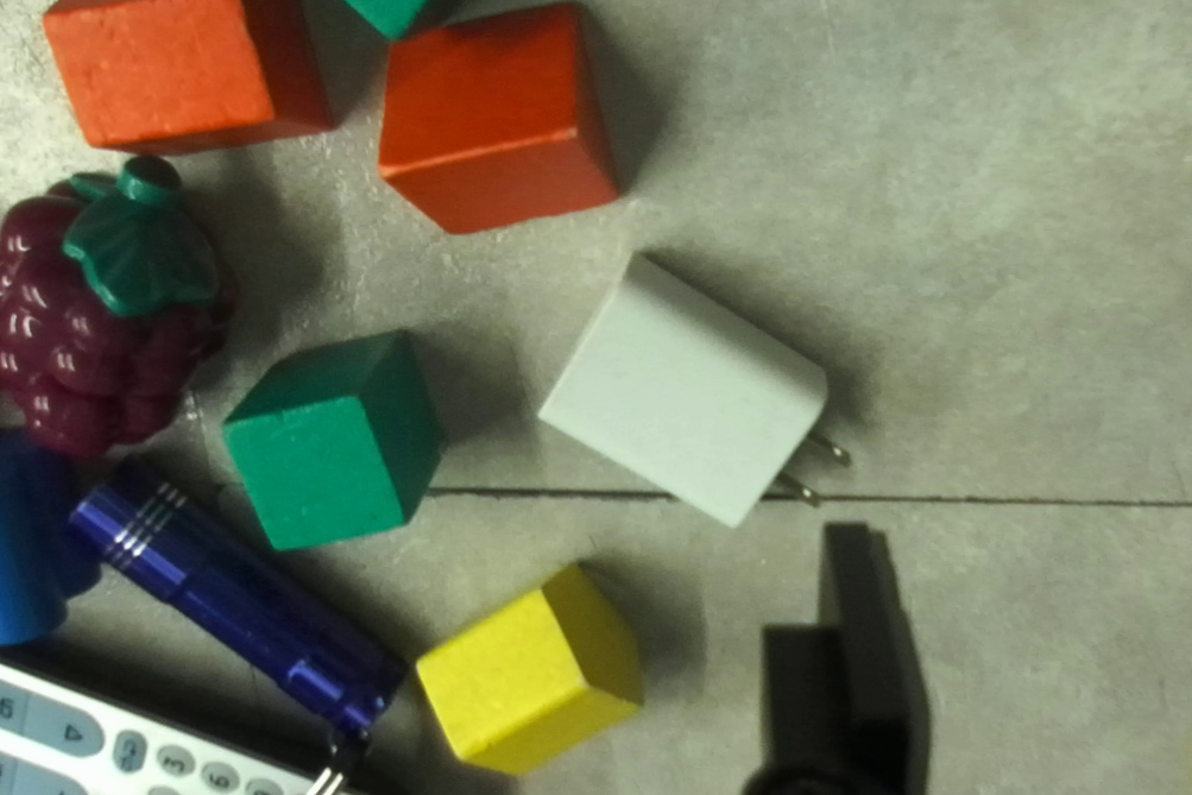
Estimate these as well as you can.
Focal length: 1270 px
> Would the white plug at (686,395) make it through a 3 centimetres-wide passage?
No.
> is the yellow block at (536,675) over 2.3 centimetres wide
Yes.
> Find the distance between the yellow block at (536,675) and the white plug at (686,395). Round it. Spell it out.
Eight centimetres.
